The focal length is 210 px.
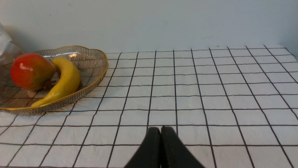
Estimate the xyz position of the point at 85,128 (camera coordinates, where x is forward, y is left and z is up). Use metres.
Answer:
(0.351, 0.113, -0.068)

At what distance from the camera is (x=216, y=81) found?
443 mm

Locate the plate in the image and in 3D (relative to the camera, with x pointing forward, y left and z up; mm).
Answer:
(97, 70), at (493, 130, 41)

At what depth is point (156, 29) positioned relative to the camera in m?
0.541

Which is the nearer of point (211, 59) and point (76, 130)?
point (76, 130)

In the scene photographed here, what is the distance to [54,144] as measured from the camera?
32.7 centimetres

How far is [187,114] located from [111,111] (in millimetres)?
136

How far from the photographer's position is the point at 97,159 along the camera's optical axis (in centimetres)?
30.1

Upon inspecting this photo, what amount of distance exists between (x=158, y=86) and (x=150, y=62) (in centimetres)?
10.6

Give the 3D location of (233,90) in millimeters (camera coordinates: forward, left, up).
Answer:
(416, -158, -4)

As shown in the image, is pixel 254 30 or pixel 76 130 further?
pixel 254 30

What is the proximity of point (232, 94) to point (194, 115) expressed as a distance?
0.320 feet

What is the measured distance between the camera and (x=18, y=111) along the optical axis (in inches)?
14.05

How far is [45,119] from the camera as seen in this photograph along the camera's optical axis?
0.376m

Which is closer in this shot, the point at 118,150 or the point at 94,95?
the point at 118,150

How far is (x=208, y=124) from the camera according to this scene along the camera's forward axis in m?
0.345

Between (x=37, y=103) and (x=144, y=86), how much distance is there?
19.9 centimetres

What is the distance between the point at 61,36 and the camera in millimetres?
556
